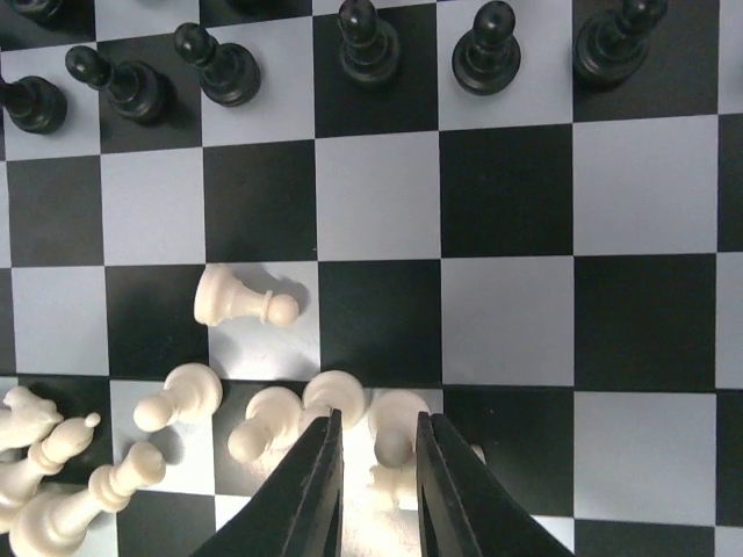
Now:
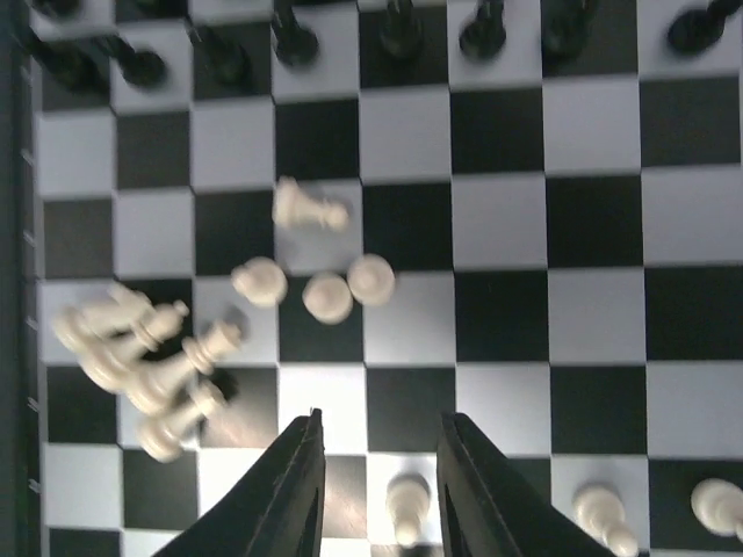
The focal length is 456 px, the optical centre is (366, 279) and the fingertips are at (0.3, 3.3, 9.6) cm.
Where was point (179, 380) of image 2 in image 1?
[79, 525]
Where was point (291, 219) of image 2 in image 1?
[219, 316]
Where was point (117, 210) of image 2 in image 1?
[13, 289]
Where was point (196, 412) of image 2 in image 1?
out of view
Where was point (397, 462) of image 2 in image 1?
out of view
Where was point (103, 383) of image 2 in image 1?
out of view
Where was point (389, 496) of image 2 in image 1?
out of view
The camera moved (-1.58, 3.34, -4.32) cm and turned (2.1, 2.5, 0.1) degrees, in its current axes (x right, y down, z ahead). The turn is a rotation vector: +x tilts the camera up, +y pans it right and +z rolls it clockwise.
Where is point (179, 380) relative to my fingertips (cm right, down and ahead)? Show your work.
In image 1: (79, 525)
Lens distortion: small
Corrected for the turn = (79, 525) rotated by (-2.1, -2.5, -0.1) degrees = (44, 555)
Parallax in y = 555 - 380 = 175 px
Pixels from centre = 555 - 279 = 276 px
Depth = (focal length · move down - pixels from centre · move ahead) / parallax = (456 · 3.34 - 276 · (-4.32)) / 175 = (1523.04 - (-1192.32)) / 175 = 2715.36 / 175 = 15.5 cm
Right of the camera = (x - centre x) · depth / focal length = (179 - 366) · 15.5 / 456 = -6.4 cm
Down from the camera = (y - centre y) · depth / focal length = (380 - 279) · 15.5 / 456 = 3.4 cm
From the fingertips = (right, down, depth) - fingertips = (-6.4, 3.4, 15.5) - (0.3, 3.3, 9.6) = (-6.7, 0.1, 5.9) cm
Between the fingers? no
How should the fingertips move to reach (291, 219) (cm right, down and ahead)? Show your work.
In image 1: (219, 316)
Lens distortion: small
Corrected for the turn = (219, 316) rotated by (-2.1, -2.5, -0.1) degrees = (196, 334)
Parallax in y = 334 - 219 = 115 px
Pixels from centre = 334 - 279 = 55 px
Depth = (focal length · move down - pixels from centre · move ahead) / parallax = (456 · 3.34 - 55 · (-4.32)) / 115 = (1523.04 - (-237.6)) / 115 = 1760.64 / 115 = 15.3 cm
Right of the camera = (x - centre x) · depth / focal length = (291 - 366) · 15.3 / 456 = -2.5 cm
Down from the camera = (y - centre y) · depth / focal length = (219 - 279) · 15.3 / 456 = -2.0 cm
From the fingertips = (right, down, depth) - fingertips = (-2.5, -2.0, 15.3) - (0.3, 3.3, 9.6) = (-2.8, -5.3, 5.7) cm
Between the fingers? no
